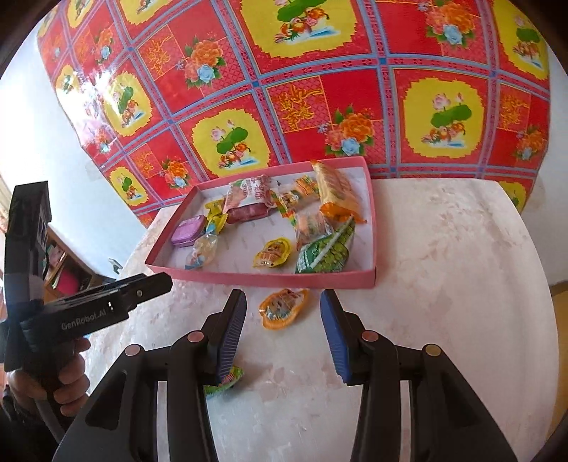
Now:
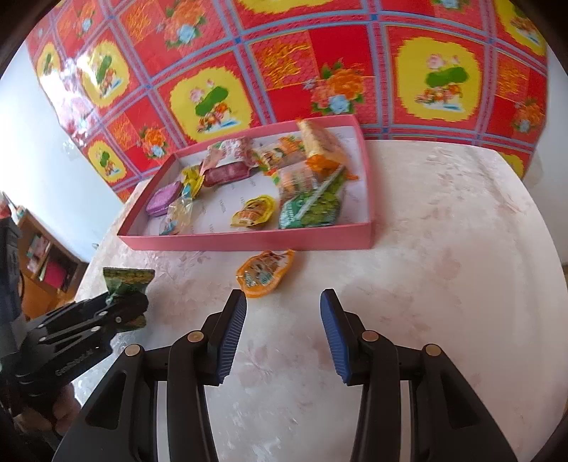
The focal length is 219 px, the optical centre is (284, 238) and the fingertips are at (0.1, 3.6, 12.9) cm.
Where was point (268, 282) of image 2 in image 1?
[287, 316]
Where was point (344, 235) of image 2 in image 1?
[351, 278]
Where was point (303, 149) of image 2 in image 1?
[317, 192]
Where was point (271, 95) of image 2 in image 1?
[287, 137]
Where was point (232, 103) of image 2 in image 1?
[251, 143]
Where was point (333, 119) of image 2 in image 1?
[345, 160]
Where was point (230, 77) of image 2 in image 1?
[249, 119]
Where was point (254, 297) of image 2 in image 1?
[274, 329]
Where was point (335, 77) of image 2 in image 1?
[346, 121]
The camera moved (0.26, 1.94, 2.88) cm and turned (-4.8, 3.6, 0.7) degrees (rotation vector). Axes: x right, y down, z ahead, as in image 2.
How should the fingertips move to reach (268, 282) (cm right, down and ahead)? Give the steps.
Same point in image 1: (287, 316)
Lens distortion: too large to triangulate
Estimated depth ≈ 14.2 cm
Right of the camera = (x − centre x) × depth ÷ focal length = (268 − 284) × 14.2 ÷ 219 = -1.0 cm
Down from the camera = (y − centre y) × depth ÷ focal length = (282 − 238) × 14.2 ÷ 219 = 2.9 cm
From the fingertips = (right, down, depth) − fingertips = (-1.0, 2.9, 14.2) − (0.1, 3.6, 12.9) = (-1.1, -0.7, 1.3) cm
Would the fingertips close on that exact spot? maybe
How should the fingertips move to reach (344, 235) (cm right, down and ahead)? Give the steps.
Same point in image 1: (351, 278)
Lens distortion: too large to triangulate
Estimated depth ≈ 14.0 cm
Right of the camera ≈ 4.0 cm
Down from the camera ≈ -0.2 cm
From the fingertips = (right, down, depth) − fingertips = (4.0, -0.2, 14.0) − (0.1, 3.6, 12.9) = (3.9, -3.8, 1.1) cm
Would the fingertips close on that exact spot? no
